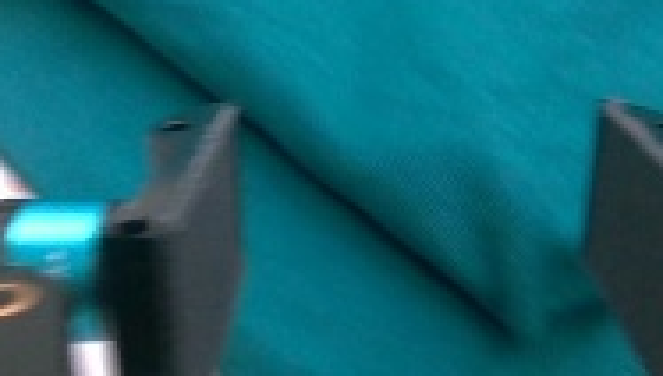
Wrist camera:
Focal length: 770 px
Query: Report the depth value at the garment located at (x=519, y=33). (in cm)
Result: 17.3 cm.
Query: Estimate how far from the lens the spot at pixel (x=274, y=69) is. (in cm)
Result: 15.3 cm.
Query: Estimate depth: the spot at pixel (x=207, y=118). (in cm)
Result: 10.3 cm.
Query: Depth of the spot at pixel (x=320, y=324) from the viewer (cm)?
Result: 12.9 cm.
